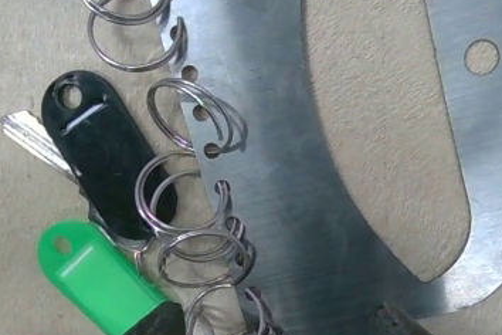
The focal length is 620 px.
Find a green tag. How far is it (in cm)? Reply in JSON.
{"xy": [85, 266], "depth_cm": 17.0}
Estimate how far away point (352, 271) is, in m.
0.17
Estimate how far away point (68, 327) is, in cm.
18.3
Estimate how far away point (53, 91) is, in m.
0.16
